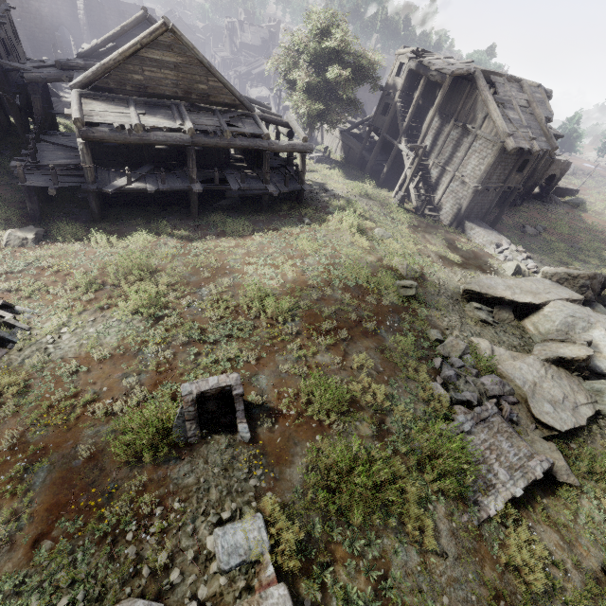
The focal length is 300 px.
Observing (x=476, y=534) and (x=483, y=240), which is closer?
(x=476, y=534)

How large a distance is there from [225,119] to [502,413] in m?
18.0

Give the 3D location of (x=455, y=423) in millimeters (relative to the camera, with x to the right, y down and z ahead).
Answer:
(4227, 3337, 8375)

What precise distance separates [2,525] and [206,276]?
904 centimetres

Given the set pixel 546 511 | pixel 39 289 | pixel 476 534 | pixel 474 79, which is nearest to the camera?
pixel 476 534

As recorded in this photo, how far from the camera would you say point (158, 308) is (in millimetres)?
10695

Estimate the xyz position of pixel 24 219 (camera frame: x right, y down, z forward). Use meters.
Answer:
(-12.71, -3.82, 13.81)

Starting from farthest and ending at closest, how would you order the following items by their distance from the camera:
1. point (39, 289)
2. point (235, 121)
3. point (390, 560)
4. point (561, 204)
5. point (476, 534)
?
point (561, 204), point (235, 121), point (39, 289), point (476, 534), point (390, 560)

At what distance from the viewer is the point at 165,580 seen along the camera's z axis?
15.6 feet

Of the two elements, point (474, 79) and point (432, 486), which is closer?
point (432, 486)

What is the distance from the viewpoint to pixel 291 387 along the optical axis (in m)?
8.31

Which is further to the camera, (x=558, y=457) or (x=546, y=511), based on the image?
(x=558, y=457)

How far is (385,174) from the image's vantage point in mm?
27344

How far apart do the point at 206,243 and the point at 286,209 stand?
6.24 meters

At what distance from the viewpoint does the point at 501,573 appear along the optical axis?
6133 mm

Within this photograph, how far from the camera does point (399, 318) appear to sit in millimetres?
12203

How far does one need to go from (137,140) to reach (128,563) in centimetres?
1556

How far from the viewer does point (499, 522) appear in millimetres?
6766

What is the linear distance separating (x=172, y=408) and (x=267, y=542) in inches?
139

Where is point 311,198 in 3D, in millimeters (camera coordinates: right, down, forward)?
(558, -7257, 21016)

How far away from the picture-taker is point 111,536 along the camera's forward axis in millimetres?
5312

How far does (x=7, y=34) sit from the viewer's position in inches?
727

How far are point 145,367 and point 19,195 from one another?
14313mm
